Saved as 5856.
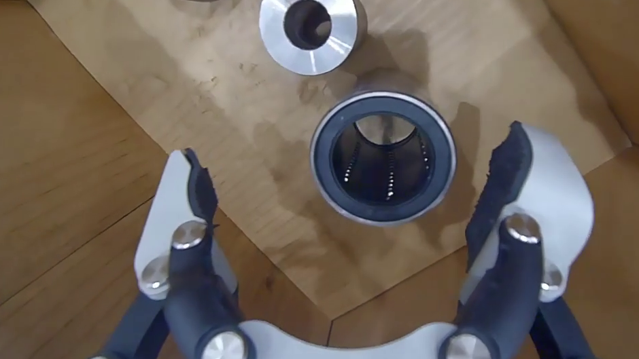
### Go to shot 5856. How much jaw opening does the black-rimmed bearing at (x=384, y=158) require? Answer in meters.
0.049 meters

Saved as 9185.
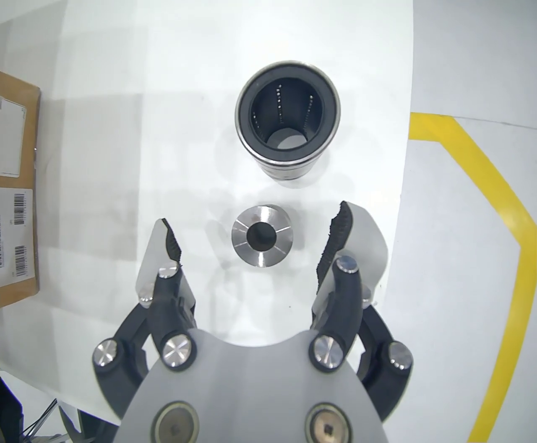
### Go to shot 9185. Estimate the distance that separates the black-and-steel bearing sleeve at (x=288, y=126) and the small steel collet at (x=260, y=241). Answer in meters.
0.095 meters

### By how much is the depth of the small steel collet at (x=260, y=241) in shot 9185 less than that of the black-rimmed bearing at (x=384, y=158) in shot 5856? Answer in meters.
0.036 meters

